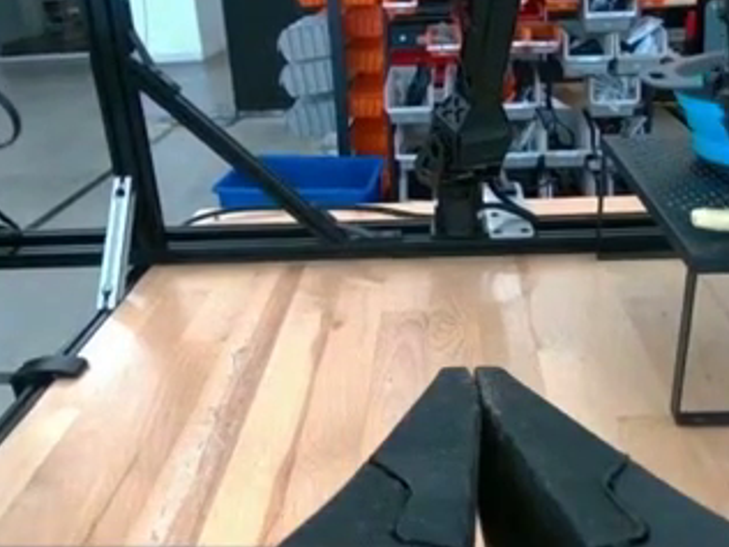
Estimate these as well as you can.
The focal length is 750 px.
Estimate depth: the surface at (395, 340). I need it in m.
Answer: About 0.678 m from the camera.
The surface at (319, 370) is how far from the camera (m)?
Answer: Close to 0.638 m.
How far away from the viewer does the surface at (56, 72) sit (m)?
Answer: Its depth is about 5.376 m.
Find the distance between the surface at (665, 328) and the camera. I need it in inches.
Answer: The camera is 26.0 in from the surface at (665, 328).
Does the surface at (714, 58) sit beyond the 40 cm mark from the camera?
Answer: yes
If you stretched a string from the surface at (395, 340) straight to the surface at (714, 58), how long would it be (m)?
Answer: Close to 0.401 m.
